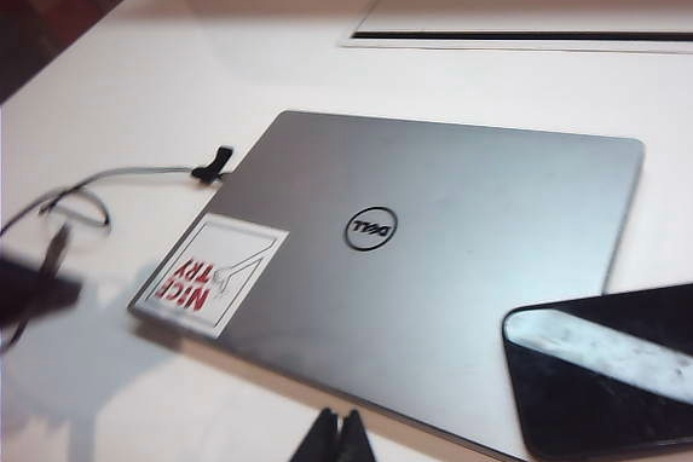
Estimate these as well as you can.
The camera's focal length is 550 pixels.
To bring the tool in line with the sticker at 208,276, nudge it left.
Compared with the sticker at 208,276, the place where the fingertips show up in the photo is lower.
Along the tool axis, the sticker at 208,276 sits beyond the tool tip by 26.4 cm.
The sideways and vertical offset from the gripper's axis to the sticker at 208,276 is 13.5 cm left and 16.9 cm down.
